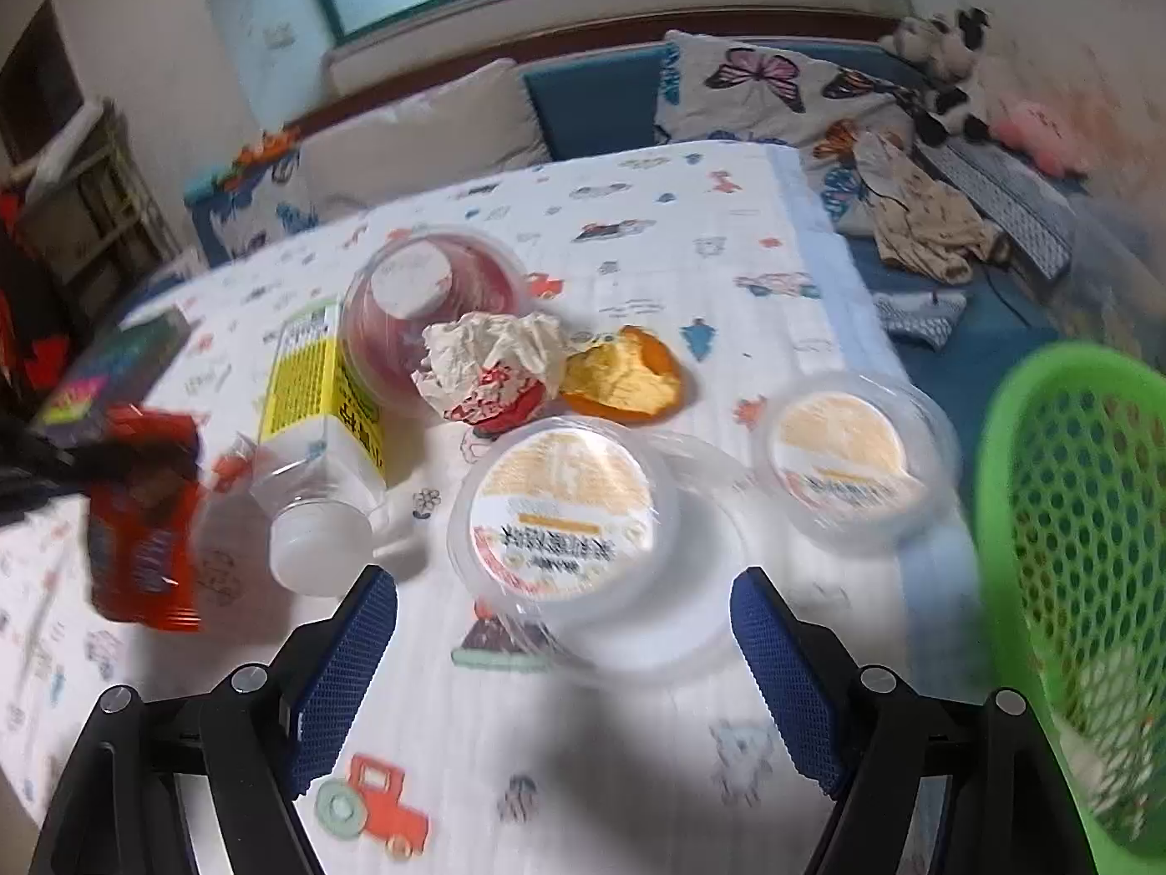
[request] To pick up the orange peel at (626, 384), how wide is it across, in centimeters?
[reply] 4.7 centimeters
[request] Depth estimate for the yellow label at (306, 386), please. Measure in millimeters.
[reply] I'd say 203 millimeters.
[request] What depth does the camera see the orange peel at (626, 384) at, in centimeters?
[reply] I'd estimate 21.3 centimeters.
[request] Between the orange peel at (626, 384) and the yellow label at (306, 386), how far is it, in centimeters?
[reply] It comes to 13.8 centimeters.
